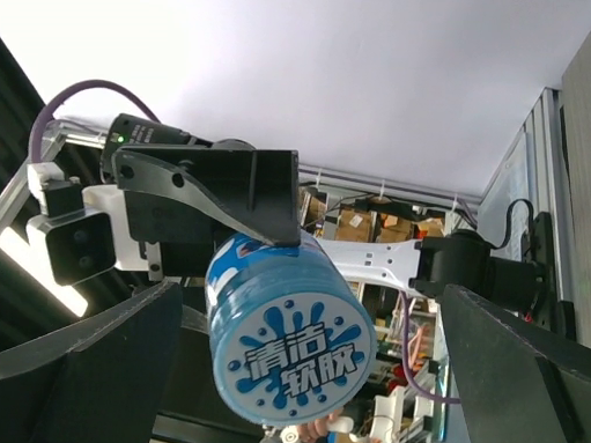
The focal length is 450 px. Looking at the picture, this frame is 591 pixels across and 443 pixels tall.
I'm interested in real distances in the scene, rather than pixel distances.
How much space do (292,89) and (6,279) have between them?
7.607 feet

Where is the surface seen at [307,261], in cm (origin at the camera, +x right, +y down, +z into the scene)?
(0.5, 1.6, 18.4)

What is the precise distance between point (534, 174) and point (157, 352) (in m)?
0.64

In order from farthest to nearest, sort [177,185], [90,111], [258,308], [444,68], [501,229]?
[90,111] → [501,229] → [444,68] → [177,185] → [258,308]

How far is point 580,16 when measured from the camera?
55.3 centimetres

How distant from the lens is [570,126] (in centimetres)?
55.5

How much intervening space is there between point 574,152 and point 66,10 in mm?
770

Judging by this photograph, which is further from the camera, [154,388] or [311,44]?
[311,44]

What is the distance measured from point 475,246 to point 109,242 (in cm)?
39.5

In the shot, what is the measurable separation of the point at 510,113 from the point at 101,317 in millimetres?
748

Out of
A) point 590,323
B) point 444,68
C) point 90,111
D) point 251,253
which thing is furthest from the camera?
point 90,111

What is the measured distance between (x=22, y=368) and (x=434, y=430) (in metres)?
0.94

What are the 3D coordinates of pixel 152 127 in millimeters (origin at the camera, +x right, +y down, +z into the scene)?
(-103, -67, 332)

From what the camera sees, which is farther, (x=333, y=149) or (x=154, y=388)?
(x=333, y=149)

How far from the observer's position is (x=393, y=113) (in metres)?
0.77

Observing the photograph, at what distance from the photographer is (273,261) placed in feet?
0.60

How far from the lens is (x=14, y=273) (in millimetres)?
2476

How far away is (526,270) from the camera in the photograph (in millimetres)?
520

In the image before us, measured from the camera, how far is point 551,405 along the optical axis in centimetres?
7.6

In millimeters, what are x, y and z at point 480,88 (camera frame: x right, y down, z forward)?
(285, -205, 686)

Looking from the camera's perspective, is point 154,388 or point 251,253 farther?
point 251,253

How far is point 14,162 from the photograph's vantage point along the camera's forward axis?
2.38m

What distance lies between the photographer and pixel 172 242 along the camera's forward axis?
283 millimetres
